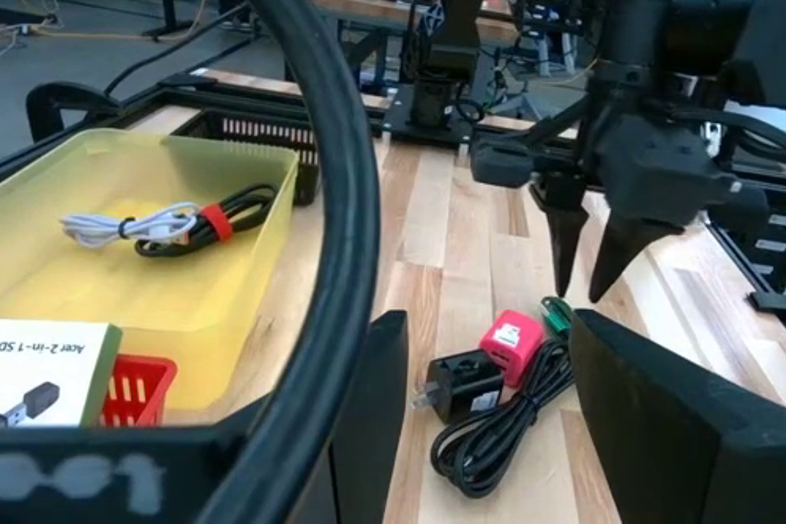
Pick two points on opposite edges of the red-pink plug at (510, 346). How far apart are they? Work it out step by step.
Physical size ≈ 3.5 cm
Edges: (484, 333), (530, 357)
Size in the image = √((530 − 484)² + (357 − 333)²) = 52 px
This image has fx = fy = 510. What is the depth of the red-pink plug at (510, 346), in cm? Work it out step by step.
Depth = focal length × physical size ÷ size in the image = 510 × 3.5 ÷ 52 = 34.3 cm
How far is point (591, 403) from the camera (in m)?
0.093
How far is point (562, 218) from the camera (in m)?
0.323
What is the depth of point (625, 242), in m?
0.337
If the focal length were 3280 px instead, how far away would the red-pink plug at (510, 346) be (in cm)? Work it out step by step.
Depth = focal length × physical size ÷ size in the image = 3280 × 3.5 ÷ 52 = 220.8 cm
